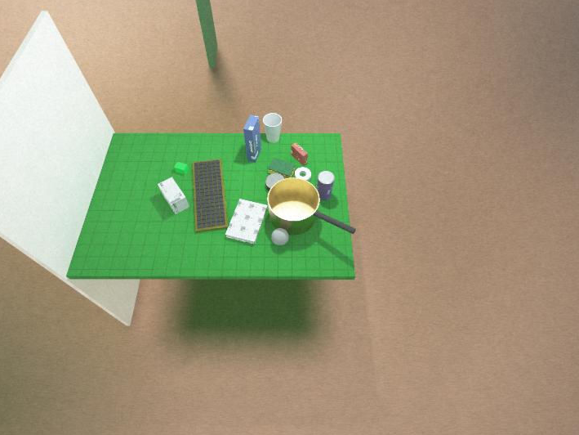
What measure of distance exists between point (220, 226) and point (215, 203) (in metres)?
0.112

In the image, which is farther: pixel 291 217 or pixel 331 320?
pixel 331 320

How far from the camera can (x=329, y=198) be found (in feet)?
4.983

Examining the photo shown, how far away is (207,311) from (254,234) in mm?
746

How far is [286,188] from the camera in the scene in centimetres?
148.1

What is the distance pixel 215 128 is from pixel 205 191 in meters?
1.253

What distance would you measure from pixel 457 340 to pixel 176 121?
7.594 feet

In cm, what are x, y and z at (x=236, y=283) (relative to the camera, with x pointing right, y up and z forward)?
(-29.9, -36.9, 200.9)

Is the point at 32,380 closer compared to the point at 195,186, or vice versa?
the point at 195,186

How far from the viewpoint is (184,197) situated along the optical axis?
143.1 centimetres

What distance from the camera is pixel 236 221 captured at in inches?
56.49

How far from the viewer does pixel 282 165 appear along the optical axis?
1.574 metres

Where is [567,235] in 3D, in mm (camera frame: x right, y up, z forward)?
(1682, -111, 2197)

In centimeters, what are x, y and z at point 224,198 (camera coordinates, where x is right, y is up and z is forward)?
(-27.4, 8.0, 150.2)

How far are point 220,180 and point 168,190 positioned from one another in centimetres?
22.2

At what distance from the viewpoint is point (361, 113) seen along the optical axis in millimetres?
2731

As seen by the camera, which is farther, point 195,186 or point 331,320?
point 331,320

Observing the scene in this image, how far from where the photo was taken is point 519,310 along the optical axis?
1950 millimetres

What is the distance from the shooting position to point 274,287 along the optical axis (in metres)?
1.999

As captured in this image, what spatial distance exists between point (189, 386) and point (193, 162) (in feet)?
3.524

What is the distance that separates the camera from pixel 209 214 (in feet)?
4.780
